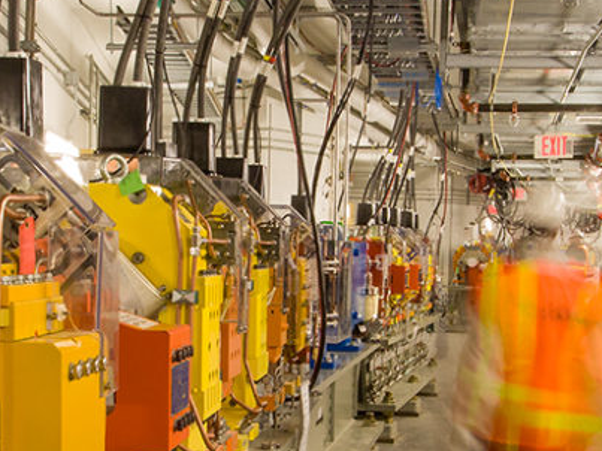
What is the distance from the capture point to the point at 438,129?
30.7ft

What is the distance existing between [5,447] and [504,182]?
10706mm

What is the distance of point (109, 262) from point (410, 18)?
4.15 metres

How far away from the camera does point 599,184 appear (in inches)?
490

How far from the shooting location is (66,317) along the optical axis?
1383 millimetres

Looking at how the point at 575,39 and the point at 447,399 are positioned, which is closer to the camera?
the point at 575,39

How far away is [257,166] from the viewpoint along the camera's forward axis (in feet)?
12.0

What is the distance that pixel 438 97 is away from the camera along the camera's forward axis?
6.95 m

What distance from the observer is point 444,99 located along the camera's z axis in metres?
8.13

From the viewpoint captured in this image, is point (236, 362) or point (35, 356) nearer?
point (35, 356)

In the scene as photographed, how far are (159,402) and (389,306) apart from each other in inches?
206

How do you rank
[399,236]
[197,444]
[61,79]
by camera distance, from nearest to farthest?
[197,444]
[61,79]
[399,236]

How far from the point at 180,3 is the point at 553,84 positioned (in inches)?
177

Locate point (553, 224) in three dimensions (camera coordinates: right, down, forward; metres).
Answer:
(0.95, 0.00, 3.57)

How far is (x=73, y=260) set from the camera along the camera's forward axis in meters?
1.57

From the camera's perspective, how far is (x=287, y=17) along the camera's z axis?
3.80m

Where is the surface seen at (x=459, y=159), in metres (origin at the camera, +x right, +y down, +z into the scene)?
(2.62, -1.07, 15.70)

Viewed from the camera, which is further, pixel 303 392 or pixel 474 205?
pixel 474 205

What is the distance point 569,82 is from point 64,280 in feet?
22.9

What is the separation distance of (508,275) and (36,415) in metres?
2.27

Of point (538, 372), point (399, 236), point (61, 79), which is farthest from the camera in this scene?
point (399, 236)

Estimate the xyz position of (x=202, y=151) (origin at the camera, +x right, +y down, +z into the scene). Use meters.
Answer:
(-0.30, -0.22, 2.88)

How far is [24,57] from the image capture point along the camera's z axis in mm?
1650
